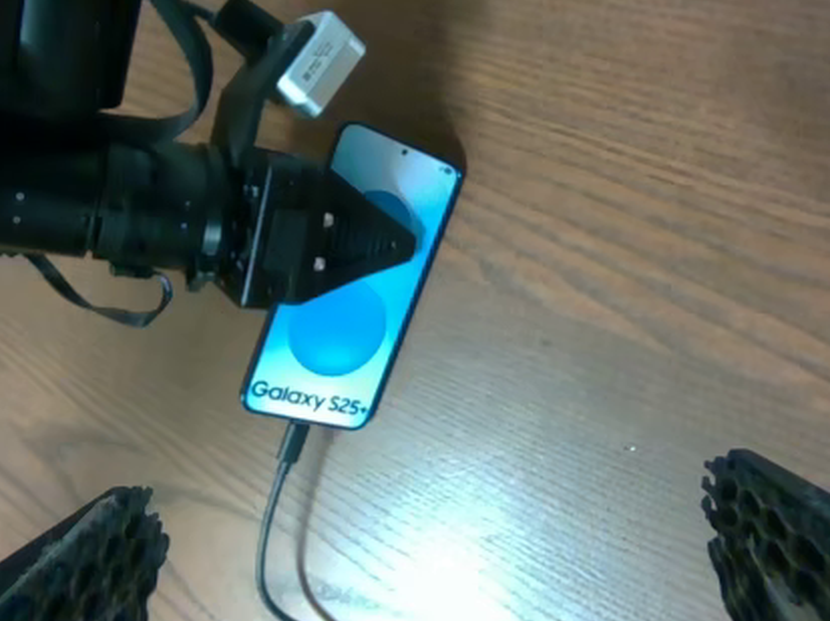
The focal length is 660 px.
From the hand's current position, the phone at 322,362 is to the left.
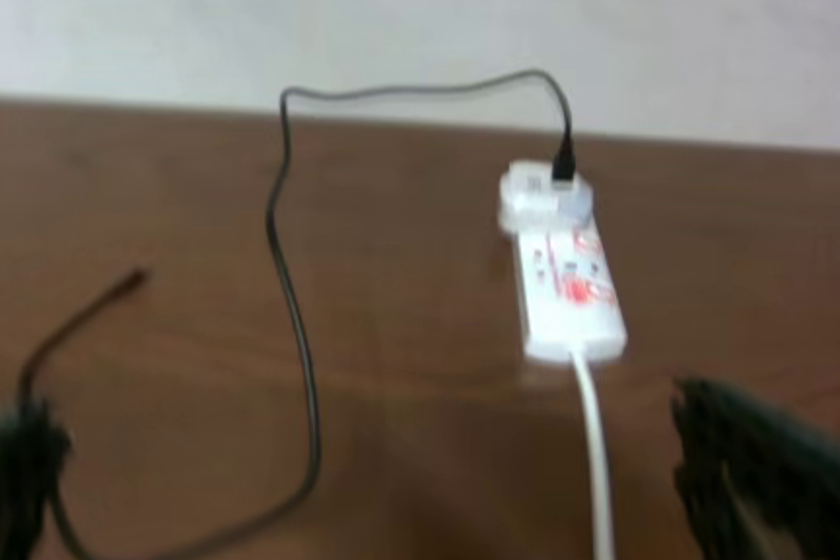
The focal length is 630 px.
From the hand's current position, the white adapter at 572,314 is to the right.
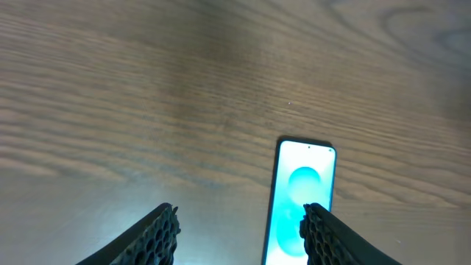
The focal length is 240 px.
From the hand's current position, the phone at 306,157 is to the right.
